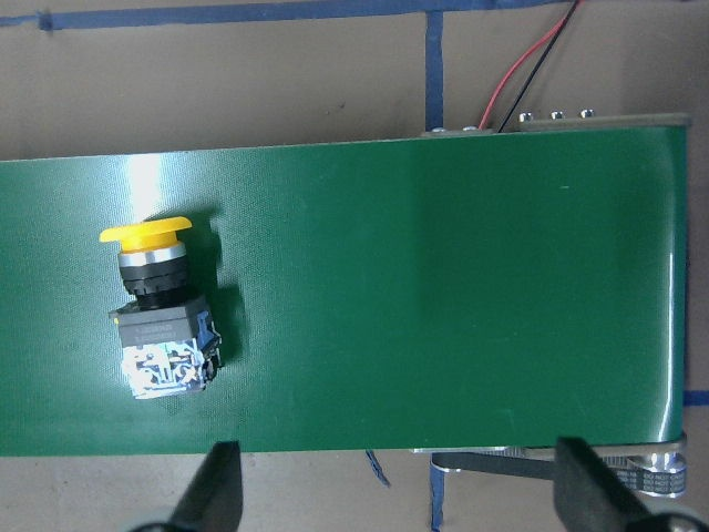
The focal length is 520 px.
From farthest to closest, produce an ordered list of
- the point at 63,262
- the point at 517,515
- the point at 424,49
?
the point at 517,515 > the point at 424,49 > the point at 63,262

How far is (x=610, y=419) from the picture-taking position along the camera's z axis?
24.6 centimetres

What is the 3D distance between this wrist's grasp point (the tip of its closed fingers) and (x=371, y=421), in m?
0.095

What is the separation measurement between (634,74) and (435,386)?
217 millimetres

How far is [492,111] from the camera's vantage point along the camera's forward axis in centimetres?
30.7

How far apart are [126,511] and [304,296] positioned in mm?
217

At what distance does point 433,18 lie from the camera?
11.95 inches

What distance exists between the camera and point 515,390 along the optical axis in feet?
0.814

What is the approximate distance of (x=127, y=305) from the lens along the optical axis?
239mm

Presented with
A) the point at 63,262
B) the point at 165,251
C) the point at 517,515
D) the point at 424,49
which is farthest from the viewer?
the point at 517,515

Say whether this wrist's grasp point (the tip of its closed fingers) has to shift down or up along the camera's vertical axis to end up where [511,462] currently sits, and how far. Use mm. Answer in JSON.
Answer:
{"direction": "down", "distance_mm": 44}

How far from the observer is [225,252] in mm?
250

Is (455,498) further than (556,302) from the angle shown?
Yes

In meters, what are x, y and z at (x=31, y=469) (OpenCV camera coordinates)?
(-0.219, 0.137, 0.344)

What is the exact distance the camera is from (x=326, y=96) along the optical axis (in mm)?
311

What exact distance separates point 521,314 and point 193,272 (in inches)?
6.29

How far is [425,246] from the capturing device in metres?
0.245

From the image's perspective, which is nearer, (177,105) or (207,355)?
(207,355)

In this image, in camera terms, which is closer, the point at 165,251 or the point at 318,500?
the point at 165,251

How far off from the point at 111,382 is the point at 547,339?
21.6cm

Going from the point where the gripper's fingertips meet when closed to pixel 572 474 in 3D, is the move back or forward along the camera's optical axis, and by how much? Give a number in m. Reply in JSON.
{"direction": "back", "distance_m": 0.028}

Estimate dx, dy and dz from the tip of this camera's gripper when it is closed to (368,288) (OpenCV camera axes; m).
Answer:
(-0.006, -0.047, 0.088)

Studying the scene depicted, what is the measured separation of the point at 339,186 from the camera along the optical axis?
0.244 metres

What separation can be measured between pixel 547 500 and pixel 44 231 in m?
0.331

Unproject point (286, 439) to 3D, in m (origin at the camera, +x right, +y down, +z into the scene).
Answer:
(-0.035, 0.086, 0.255)

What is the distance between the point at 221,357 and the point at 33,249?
108 mm

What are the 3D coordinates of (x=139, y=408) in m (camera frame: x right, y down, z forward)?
(-0.109, 0.071, 0.258)
